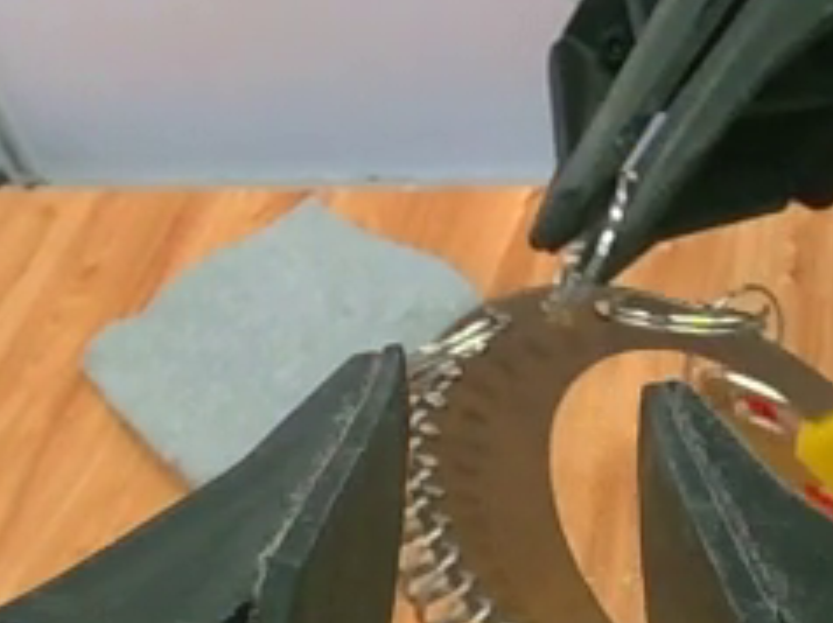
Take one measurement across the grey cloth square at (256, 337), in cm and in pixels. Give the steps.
Physical size ≈ 18.7 cm
Edge pixels: (128, 418), (400, 246)
Size in the image = √((400 - 128)² + (418 - 246)²) = 322 px
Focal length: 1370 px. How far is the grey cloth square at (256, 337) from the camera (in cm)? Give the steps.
Depth = focal length × physical size / size in the image = 1370 × 18.7 / 322 = 79.6 cm
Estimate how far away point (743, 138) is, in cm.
24.0
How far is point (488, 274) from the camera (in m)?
0.83
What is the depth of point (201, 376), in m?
0.78
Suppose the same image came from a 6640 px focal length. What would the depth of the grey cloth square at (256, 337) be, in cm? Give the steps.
Depth = focal length × physical size / size in the image = 6640 × 18.7 / 322 = 385.6 cm
